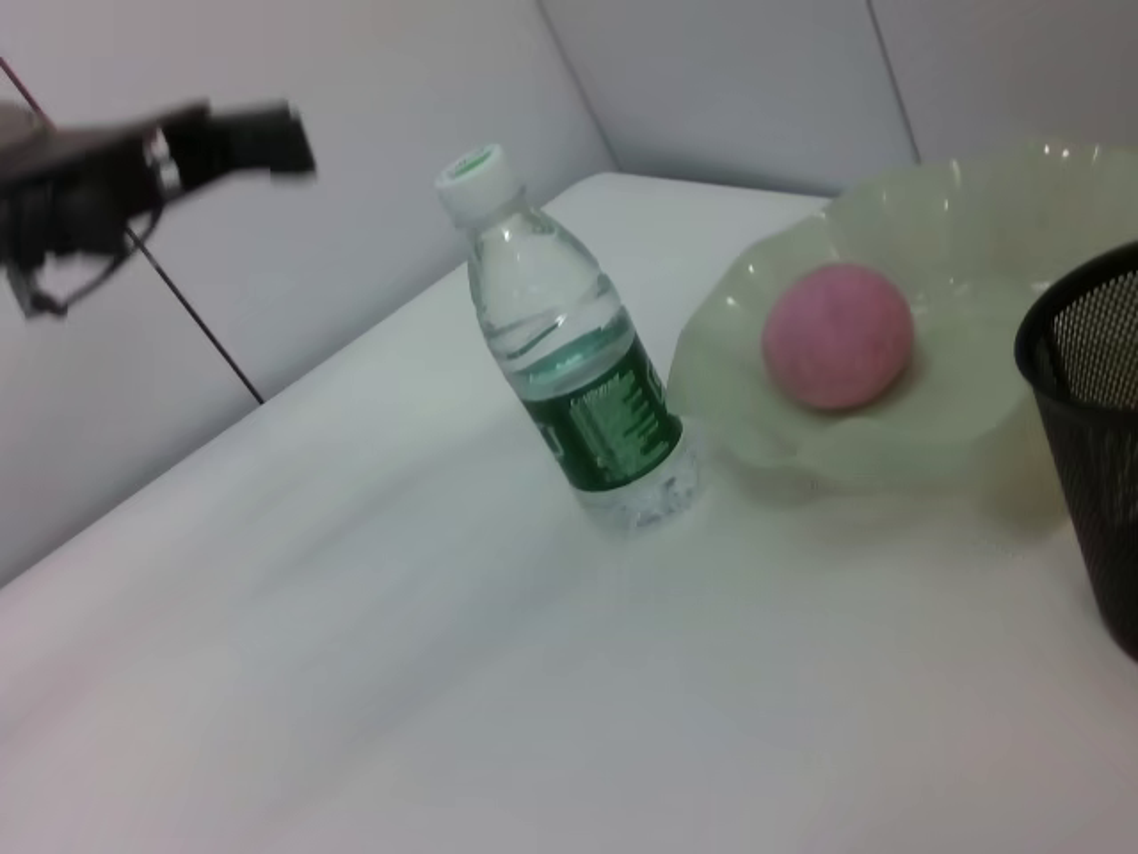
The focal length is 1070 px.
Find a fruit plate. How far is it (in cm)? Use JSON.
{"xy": [973, 235], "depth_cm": 51.2}
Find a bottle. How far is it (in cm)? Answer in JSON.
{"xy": [559, 330], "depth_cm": 43.5}
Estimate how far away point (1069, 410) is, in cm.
27.7
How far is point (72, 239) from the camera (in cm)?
40.4
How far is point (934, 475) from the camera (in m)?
0.404
